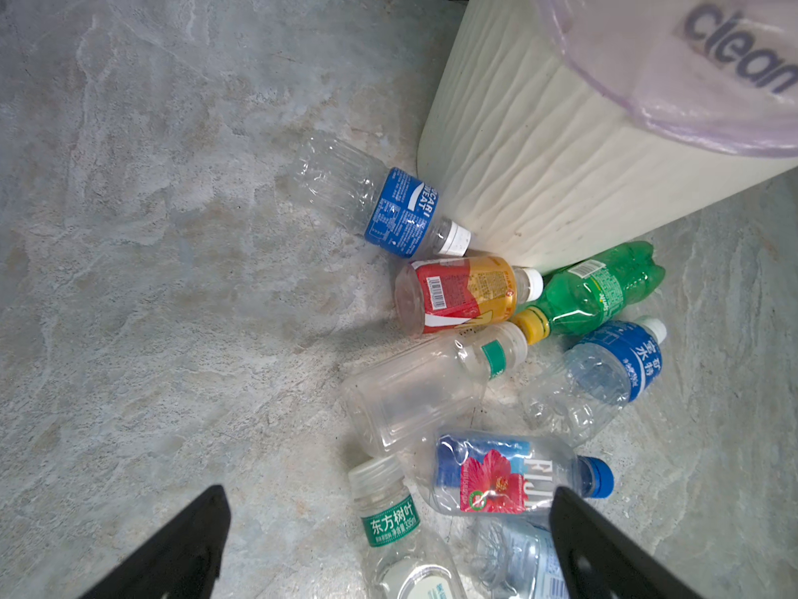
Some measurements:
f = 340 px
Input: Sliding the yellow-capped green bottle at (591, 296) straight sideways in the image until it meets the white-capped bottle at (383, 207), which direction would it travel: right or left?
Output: left
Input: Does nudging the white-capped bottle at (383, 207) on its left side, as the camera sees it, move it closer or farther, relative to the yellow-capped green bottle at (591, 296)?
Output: closer
